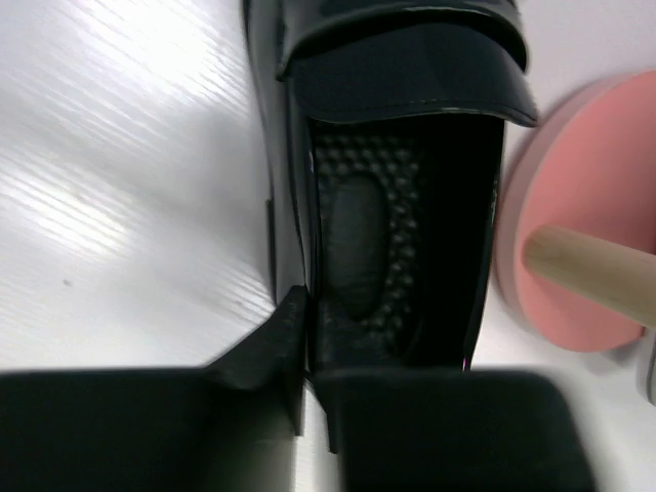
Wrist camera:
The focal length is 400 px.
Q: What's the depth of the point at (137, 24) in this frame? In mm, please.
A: 164 mm
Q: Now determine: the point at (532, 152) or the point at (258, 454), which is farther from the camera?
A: the point at (532, 152)
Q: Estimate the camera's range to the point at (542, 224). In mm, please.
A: 219 mm
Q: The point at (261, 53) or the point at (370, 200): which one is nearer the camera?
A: the point at (261, 53)
